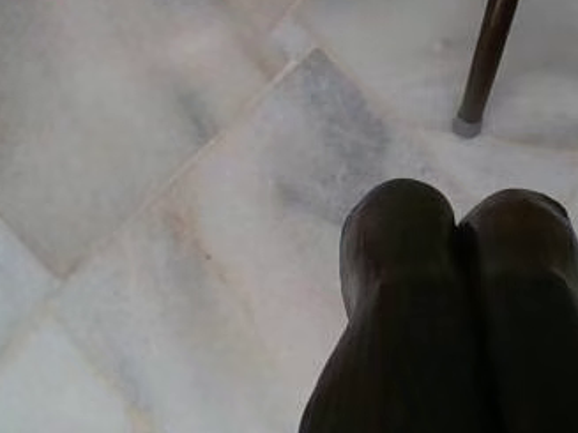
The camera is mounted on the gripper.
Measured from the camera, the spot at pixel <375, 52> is 656 mm away.
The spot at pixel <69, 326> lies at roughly 719 mm from the camera.
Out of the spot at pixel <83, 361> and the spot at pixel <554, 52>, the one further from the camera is the spot at pixel <83, 361>.
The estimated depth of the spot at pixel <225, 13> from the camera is 691 mm.
